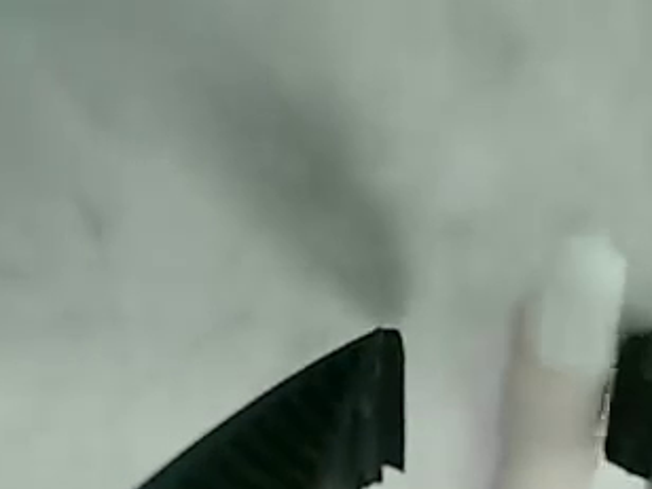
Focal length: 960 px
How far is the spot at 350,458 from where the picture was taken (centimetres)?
About 12.0 centimetres from the camera.
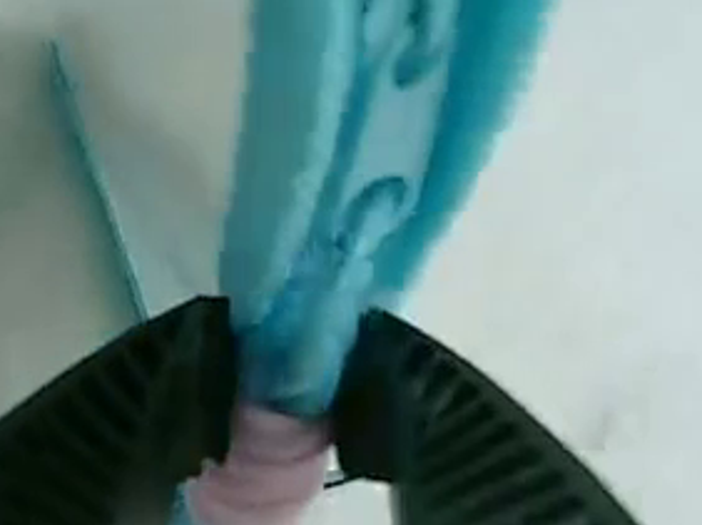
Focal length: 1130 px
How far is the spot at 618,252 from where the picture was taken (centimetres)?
About 31.2 centimetres from the camera.
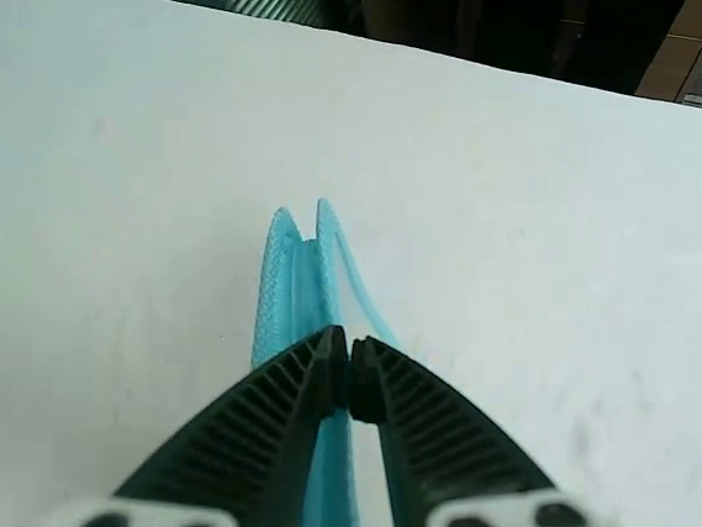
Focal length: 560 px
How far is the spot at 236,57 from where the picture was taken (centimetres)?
About 37.1 centimetres from the camera.
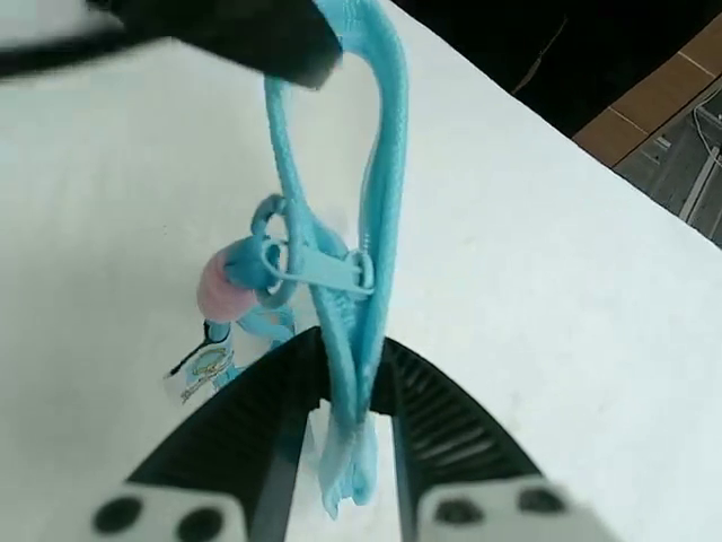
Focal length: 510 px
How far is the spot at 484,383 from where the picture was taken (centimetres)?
About 34.8 centimetres from the camera.
